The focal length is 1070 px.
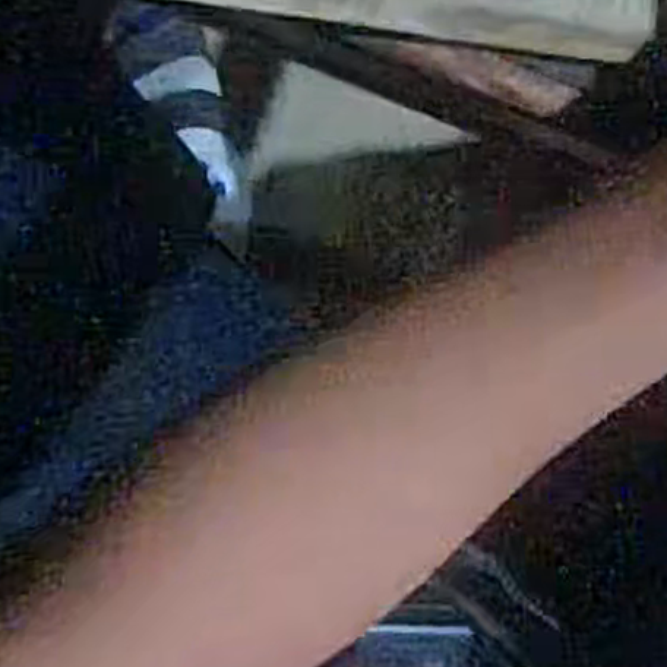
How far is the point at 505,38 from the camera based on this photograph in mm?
288

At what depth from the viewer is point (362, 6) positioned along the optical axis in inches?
11.22

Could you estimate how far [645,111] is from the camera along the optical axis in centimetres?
29.3

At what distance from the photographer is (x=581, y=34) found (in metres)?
0.285

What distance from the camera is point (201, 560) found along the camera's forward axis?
0.356 meters

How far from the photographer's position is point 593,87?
0.294 meters

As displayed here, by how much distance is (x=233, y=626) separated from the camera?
0.359 m

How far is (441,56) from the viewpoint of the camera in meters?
0.294

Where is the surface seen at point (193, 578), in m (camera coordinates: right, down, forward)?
(-0.041, 0.073, 0.356)

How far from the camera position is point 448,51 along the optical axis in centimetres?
29.4
